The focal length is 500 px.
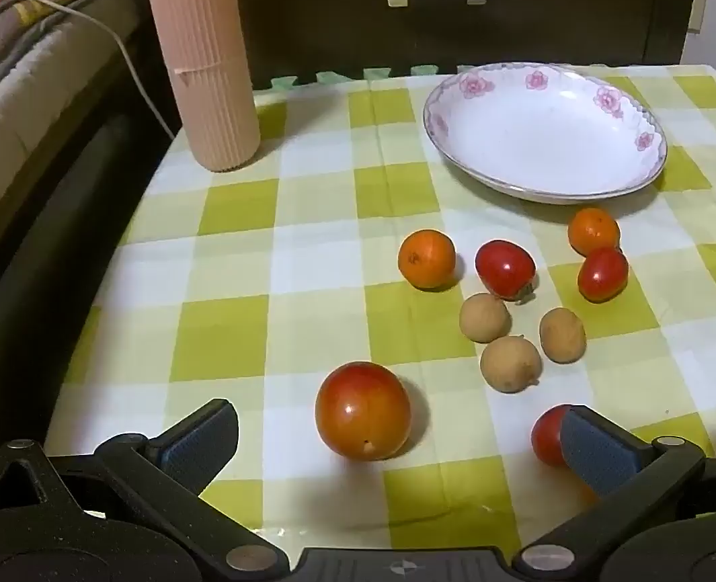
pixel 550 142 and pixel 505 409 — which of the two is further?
pixel 550 142

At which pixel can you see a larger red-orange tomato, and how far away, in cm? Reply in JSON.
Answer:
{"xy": [362, 411], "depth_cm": 20.4}

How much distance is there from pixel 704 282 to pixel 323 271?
246 mm

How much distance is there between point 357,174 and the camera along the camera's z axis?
0.36 metres

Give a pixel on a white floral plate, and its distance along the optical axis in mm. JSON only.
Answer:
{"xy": [544, 136], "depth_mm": 366}

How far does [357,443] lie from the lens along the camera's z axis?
20.6 cm

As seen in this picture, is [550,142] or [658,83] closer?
[550,142]

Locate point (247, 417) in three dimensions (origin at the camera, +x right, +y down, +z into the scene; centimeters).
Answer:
(-5.6, 6.3, 24.5)

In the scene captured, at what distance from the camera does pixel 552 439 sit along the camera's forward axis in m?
0.20

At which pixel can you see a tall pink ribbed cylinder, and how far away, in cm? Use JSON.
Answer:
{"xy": [202, 48], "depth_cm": 29.8}

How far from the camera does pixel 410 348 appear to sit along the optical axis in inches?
10.42

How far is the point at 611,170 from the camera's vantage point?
1.087 feet

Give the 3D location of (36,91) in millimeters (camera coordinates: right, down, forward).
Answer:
(-224, -135, 274)

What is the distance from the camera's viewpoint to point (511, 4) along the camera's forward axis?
0.41m

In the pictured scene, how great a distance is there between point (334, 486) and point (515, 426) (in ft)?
0.30

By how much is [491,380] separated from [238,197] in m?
0.23

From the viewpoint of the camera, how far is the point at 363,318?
0.28 metres

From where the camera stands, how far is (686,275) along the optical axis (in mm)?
273

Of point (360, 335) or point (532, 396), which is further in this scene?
point (360, 335)

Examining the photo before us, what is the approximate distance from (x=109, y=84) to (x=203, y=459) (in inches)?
15.85
